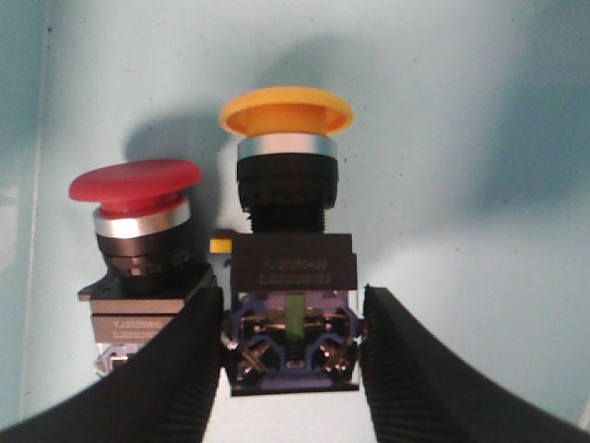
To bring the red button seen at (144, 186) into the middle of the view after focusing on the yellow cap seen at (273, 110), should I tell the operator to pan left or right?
left
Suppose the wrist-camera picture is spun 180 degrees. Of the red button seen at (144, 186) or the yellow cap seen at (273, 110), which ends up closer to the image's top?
the red button
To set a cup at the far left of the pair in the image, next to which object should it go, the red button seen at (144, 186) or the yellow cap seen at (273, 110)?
the red button
